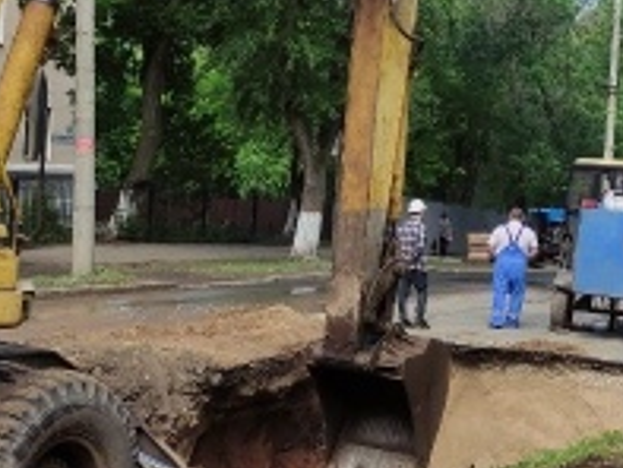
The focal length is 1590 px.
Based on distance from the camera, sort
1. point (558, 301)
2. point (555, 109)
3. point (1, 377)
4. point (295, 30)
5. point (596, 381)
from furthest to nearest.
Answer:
1. point (555, 109)
2. point (295, 30)
3. point (558, 301)
4. point (596, 381)
5. point (1, 377)

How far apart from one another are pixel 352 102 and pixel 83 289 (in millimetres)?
11260

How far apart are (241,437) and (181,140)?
36.0m

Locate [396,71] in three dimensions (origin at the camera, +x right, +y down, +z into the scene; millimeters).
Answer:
(596, -1135, 11086)

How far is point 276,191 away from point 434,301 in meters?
28.9

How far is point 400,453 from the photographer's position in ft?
37.8

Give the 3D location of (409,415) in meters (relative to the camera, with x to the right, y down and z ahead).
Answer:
(0.71, 1.31, 11.46)

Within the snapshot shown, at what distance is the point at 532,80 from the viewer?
47528 millimetres

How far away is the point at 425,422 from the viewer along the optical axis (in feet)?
38.0

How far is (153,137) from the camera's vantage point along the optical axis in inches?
1429

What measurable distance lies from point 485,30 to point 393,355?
35.2 m

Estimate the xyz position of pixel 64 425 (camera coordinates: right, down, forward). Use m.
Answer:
(-1.13, 0.88, 7.36)

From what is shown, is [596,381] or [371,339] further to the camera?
[596,381]

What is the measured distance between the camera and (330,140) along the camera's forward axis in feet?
129

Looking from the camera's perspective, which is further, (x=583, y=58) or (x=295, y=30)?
(x=583, y=58)

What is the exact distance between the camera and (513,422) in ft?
43.4

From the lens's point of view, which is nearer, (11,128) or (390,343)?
(11,128)

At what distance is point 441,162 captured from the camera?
4921cm

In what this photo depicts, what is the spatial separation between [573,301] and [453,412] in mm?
5553

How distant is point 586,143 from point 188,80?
17.3 meters

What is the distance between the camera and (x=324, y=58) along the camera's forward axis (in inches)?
1310

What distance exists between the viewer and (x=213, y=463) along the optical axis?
11344mm

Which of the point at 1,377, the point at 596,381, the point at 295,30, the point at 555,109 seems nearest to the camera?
the point at 1,377
